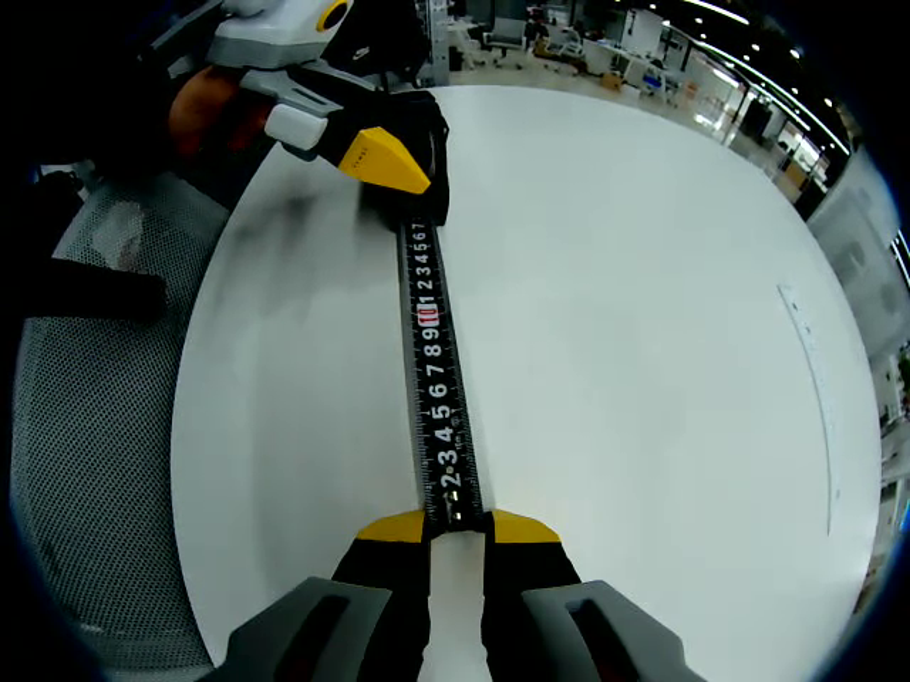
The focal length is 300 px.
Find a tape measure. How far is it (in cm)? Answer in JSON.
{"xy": [444, 446], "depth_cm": 11.7}
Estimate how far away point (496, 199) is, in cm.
19.9
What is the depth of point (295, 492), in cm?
13.0
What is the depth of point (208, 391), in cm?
14.9
